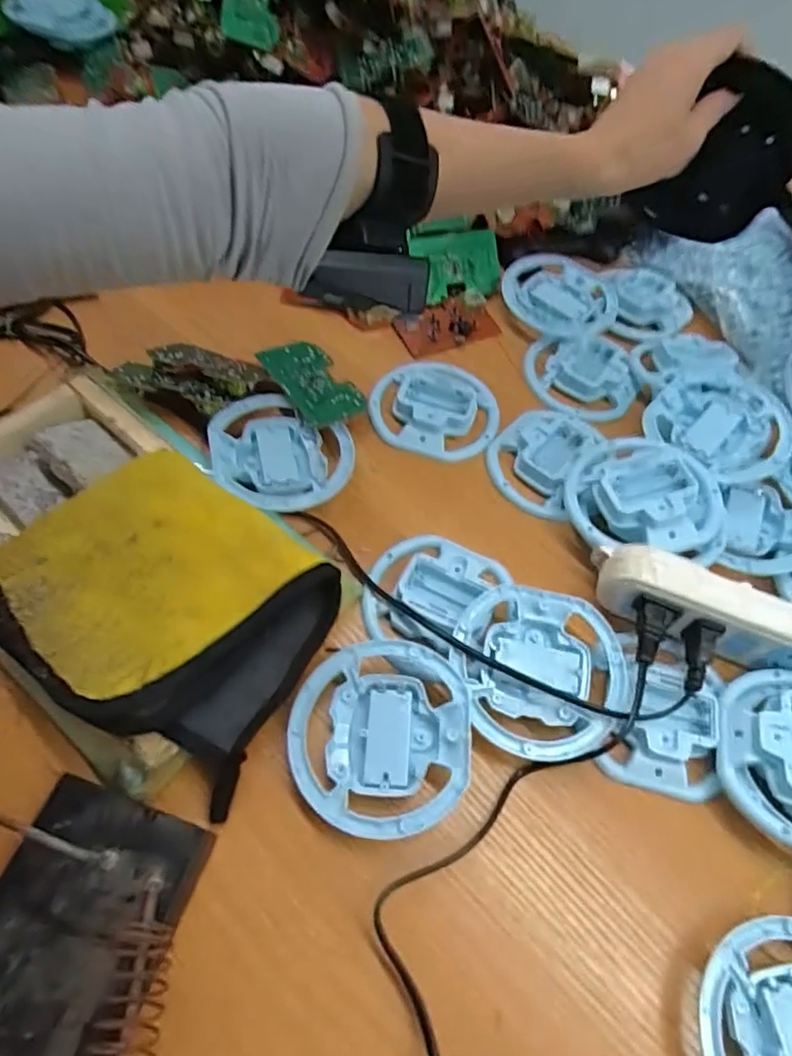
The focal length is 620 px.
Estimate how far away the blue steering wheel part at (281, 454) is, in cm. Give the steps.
Opposite edges: (208, 451), (355, 451)
True size ≈ 10.8 cm
Size in pixels = 355 - 208 = 147 px
Depth = focal length * true size / size in pixels = 620 * 10.8 / 147 = 45.6 cm
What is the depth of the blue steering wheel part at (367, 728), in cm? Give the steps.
Opposite edges: (378, 640), (378, 841)
True size ≈ 11.5 cm
Size in pixels = 841 - 640 = 201 px
Depth = focal length * true size / size in pixels = 620 * 11.5 / 201 = 35.5 cm
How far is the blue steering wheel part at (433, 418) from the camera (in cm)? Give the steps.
Opposite edges: (368, 412), (499, 412)
True size ≈ 10.6 cm
Size in pixels = 499 - 368 = 131 px
Depth = focal length * true size / size in pixels = 620 * 10.6 / 131 = 50.2 cm
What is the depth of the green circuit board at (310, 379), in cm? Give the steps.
Opposite edges: (283, 344), (344, 422)
True size ≈ 7.7 cm
Size in pixels = sqrt((344 - 283)^2 + (422 - 344)^2) = 99 px
Depth = focal length * true size / size in pixels = 620 * 7.7 / 99 = 48.2 cm
